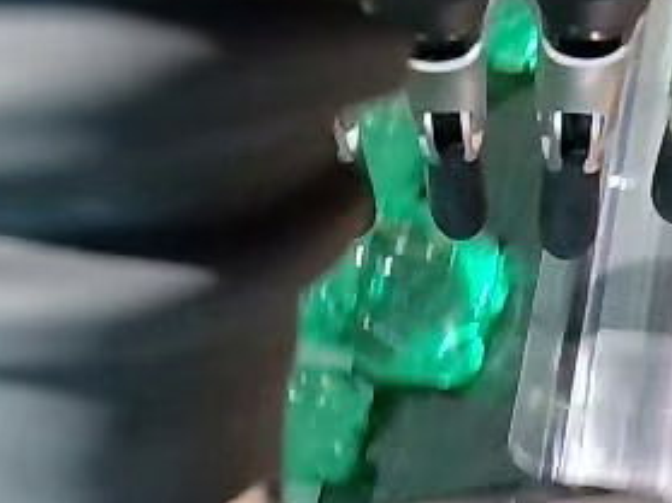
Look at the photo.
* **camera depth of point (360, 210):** 7 cm
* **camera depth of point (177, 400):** 6 cm
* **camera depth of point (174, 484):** 6 cm
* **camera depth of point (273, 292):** 6 cm
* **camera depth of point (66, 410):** 6 cm
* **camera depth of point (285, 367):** 7 cm
